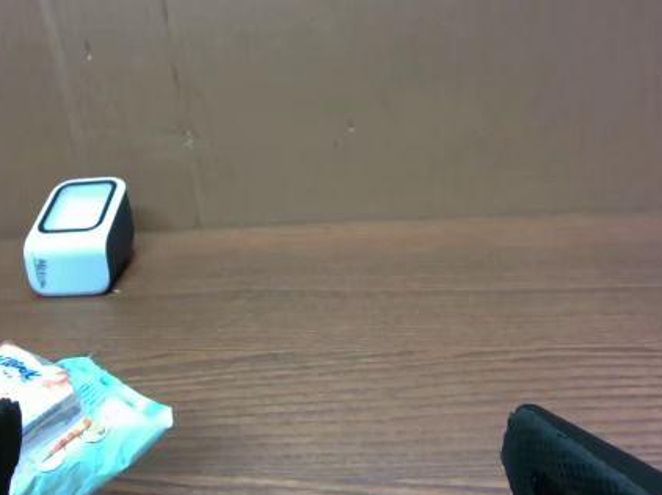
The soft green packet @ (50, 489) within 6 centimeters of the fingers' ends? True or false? False.
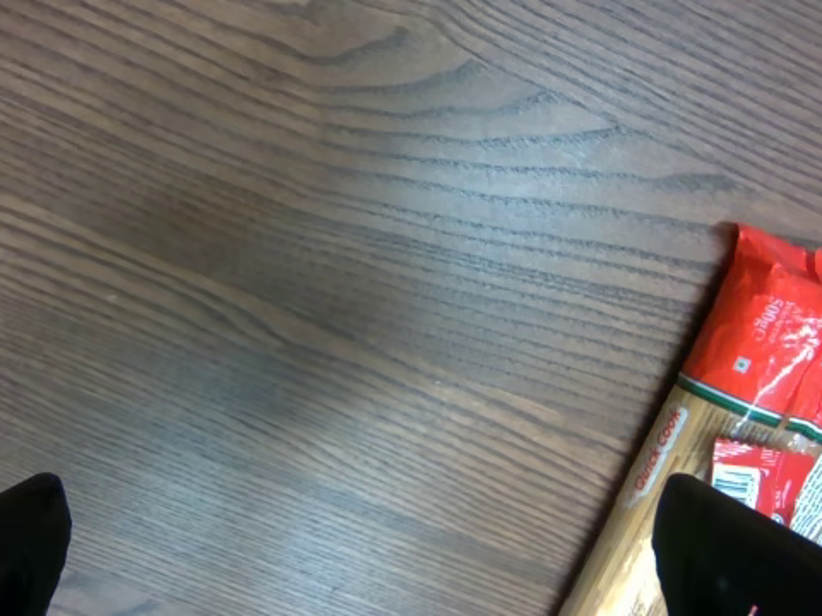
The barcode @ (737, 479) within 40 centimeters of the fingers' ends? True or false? True.
